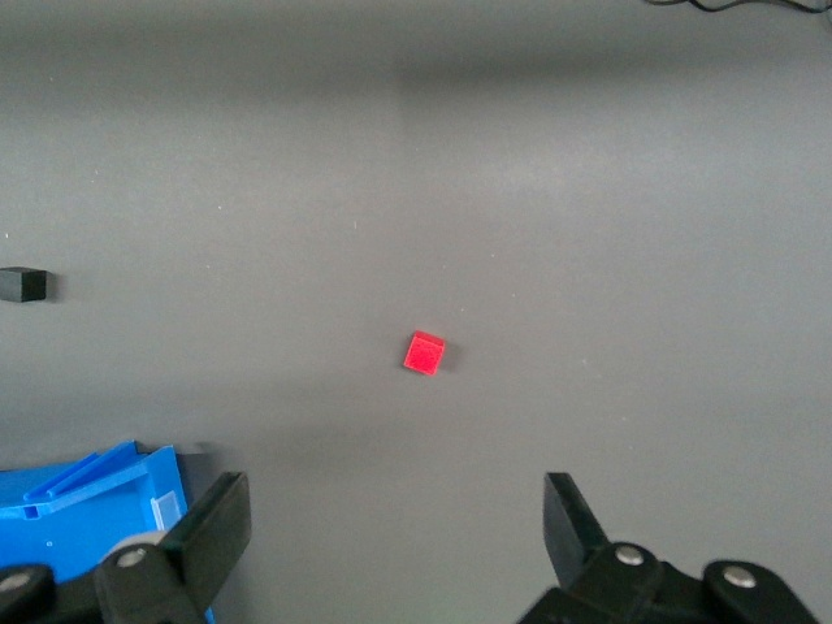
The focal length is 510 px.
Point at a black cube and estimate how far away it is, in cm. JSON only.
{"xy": [21, 285], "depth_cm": 58.1}
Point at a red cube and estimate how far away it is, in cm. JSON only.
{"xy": [425, 350], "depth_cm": 56.6}
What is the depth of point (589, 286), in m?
0.58
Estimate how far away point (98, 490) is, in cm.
52.2
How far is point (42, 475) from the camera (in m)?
0.61
